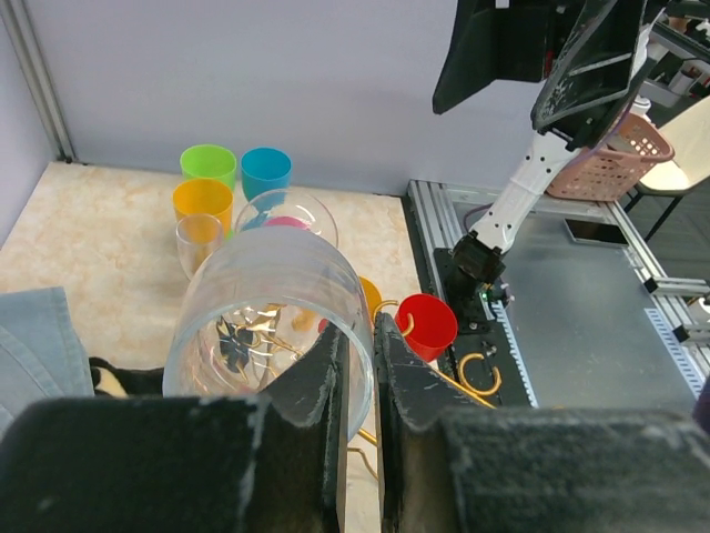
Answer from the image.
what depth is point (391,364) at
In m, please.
0.098
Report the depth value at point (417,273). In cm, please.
85.1
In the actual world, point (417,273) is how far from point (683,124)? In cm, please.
219.5
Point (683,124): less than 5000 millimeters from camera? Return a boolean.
True
